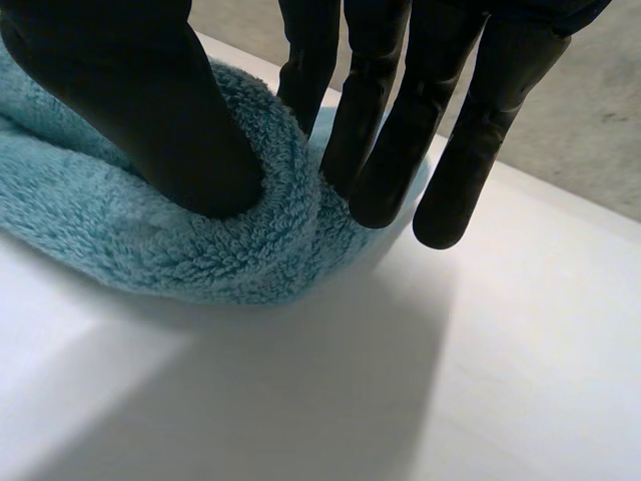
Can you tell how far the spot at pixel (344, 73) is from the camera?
It's about 25.4 in away.
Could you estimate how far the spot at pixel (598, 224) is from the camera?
17.9 in.
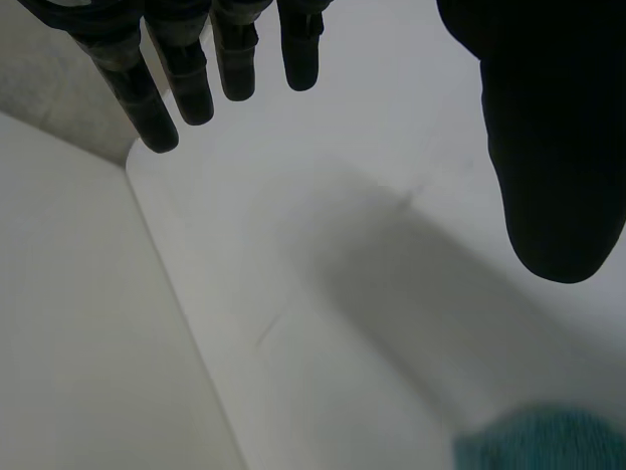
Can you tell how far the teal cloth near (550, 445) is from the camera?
It's about 7.5 in away.
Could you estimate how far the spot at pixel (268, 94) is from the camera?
19.7 in.
